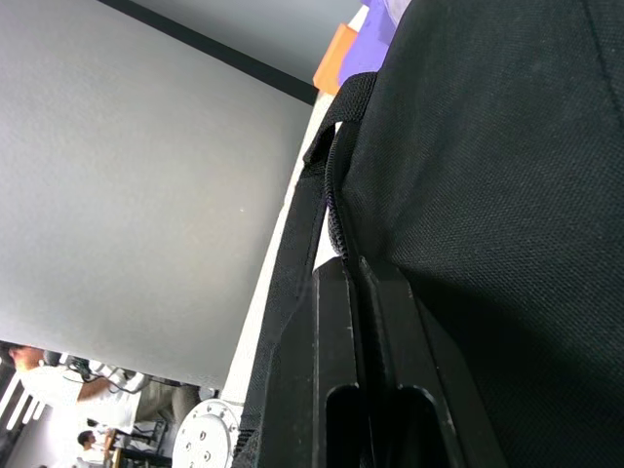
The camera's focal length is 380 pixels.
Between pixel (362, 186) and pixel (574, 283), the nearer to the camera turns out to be pixel (574, 283).
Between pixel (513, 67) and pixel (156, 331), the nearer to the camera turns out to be pixel (513, 67).
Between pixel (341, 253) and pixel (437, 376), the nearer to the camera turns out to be pixel (437, 376).
